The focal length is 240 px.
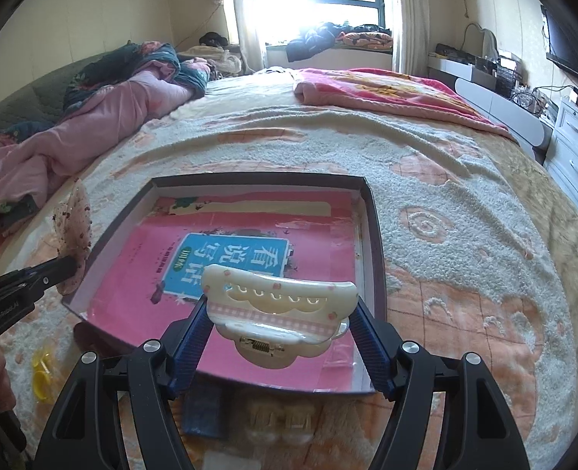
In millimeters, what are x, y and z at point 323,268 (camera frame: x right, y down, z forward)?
(32, 31, 218)

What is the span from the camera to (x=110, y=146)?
60.2 centimetres

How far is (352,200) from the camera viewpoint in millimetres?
274

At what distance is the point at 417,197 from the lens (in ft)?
0.923

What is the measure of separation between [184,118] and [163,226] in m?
0.564

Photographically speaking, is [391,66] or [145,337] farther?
[391,66]

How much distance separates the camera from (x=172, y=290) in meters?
0.205

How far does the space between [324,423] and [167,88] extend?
109.4 cm

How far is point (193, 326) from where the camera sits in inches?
3.25

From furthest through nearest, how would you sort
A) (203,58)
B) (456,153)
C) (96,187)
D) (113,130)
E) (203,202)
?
(203,58) > (113,130) > (96,187) > (456,153) > (203,202)

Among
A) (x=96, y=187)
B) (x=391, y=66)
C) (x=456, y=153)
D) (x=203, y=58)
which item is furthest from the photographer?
(x=391, y=66)

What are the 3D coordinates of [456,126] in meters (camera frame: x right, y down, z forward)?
(0.489, -0.318, 0.502)

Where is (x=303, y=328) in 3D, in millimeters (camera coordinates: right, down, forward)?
(6, 39, 92)

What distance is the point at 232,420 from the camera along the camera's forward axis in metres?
0.116

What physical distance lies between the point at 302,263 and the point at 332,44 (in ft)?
8.796

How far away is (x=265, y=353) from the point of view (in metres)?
0.095

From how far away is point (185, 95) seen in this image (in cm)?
87.6

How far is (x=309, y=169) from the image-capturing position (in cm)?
35.8

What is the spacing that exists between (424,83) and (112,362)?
62.34 inches

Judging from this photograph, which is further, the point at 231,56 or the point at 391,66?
the point at 391,66

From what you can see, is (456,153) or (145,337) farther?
(456,153)

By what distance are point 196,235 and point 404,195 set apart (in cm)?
26.9

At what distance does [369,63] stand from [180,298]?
9.127 feet
